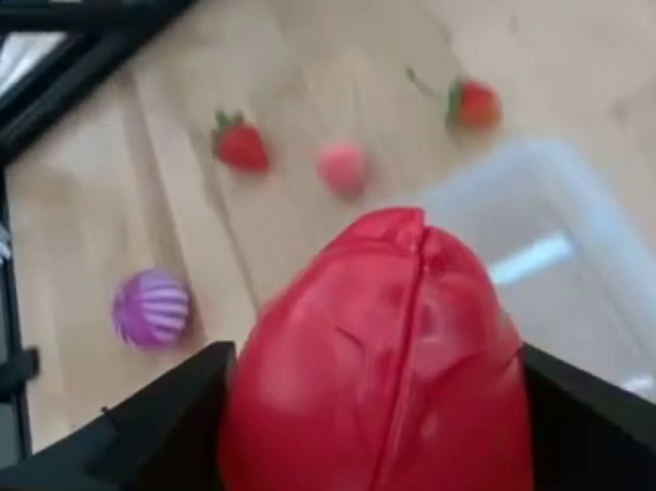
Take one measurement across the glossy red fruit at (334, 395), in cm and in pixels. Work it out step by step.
Real span ≈ 4.2 cm
Edge pixels: (228, 395), (527, 395)
Apparent span = 527 - 228 = 299 px
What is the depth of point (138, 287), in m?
0.386
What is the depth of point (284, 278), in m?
0.378
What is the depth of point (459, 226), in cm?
29.1
